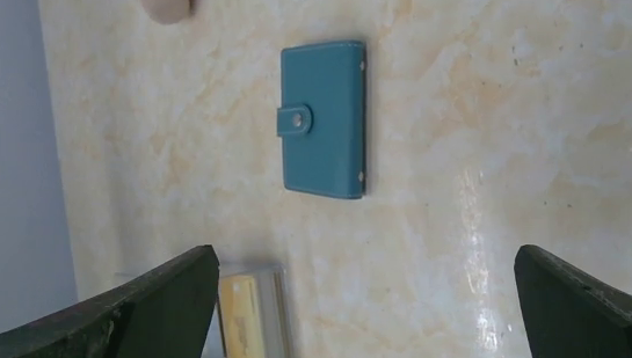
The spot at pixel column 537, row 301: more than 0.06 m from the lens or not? Yep.
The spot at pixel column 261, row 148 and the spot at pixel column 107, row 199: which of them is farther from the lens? The spot at pixel column 107, row 199.
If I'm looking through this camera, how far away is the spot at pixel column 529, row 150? 0.255 m.
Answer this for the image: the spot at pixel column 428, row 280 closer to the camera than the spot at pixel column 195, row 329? Nope.
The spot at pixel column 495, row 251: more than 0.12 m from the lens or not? Yep.
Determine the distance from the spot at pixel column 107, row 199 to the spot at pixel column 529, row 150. 0.578 m.
